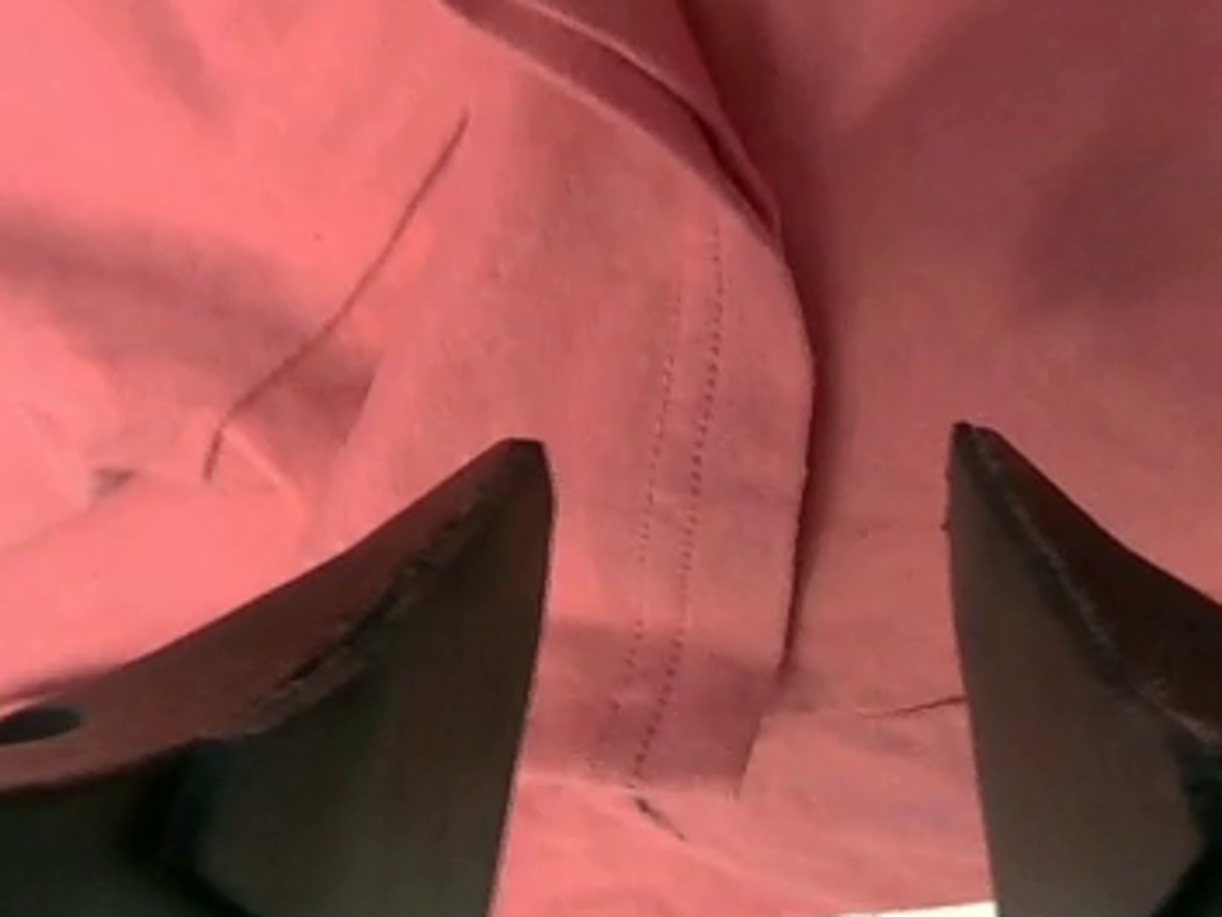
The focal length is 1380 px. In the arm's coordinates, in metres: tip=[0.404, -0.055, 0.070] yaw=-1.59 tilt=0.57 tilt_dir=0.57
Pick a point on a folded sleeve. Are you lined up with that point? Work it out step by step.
Folded sleeve: pixel (689, 140)
Where the gripper would land: (847, 328)
Gap right in the picture ~ -0.015 m
Gap up in the picture ~ 0.029 m
Picture right, in the arm's axes = (cos(yaw), sin(yaw)) = (cos(-1.59), sin(-1.59)) = (-0.019, -1.000)
Picture up, in the arm's axes = (-sin(yaw), cos(yaw)) = (1.000, -0.019)
Move = gap right * picture right + gap up * picture up = -0.015 * (-0.019, -1.000) + 0.029 * (1.000, -0.019) = (0.029, 0.014) m
Target = tip + move = (0.404, -0.055) + (0.029, 0.014) = (0.433, -0.041) m
Distance to move = sqrt(0.029**2 + 0.014**2) = 0.032 m
Lined up (within 0.02 m)? 0.032 >= 0.02, so no
